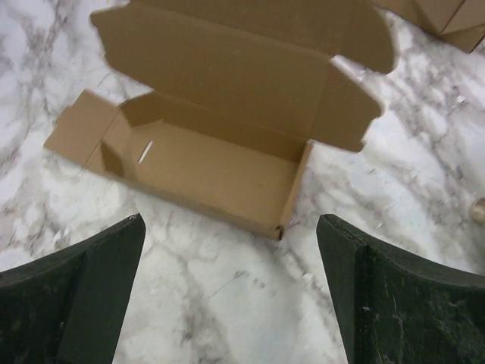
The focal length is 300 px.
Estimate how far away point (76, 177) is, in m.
0.338
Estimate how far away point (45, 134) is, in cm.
36.3
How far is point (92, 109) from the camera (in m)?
0.354
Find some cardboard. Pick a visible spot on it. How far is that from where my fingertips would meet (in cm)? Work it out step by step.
Where the fingertips would meet: at (230, 220), depth ≈ 14.9 cm
Cardboard: at (248, 86), depth ≈ 25.6 cm
Forward = object depth - fingertip depth = 25.6 - 14.9 = 10.7 cm
Right of the fingertips ≈ 1.0 cm
Down from the fingertips ≈ -10.1 cm
Straight-line distance = √(forward² + right² + down²) = √(10.7² + 1.0² + (-10.1)²) = 14.7 cm
